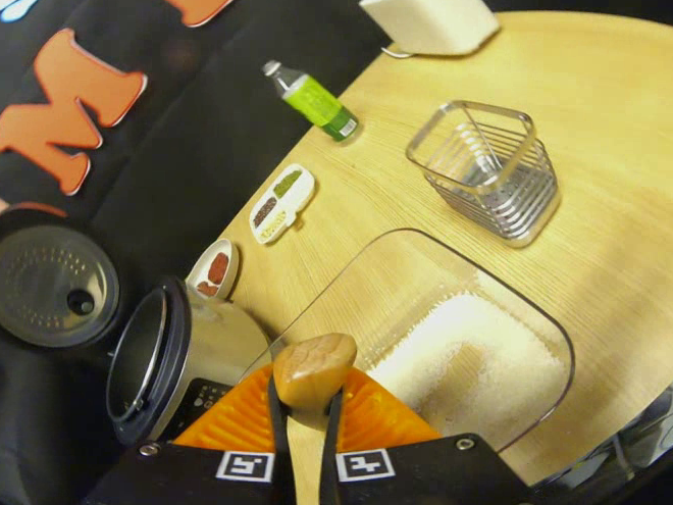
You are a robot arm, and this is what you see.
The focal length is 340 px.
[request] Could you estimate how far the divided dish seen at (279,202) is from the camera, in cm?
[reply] 59.9 cm or so.
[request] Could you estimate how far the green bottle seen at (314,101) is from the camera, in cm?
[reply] 46.5 cm or so.
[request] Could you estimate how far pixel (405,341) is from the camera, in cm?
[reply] 28.8 cm or so.
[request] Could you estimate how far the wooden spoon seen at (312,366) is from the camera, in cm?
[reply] 11.2 cm or so.
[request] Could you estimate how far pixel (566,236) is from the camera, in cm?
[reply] 22.3 cm or so.
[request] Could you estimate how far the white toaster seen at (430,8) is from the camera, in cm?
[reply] 32.9 cm or so.
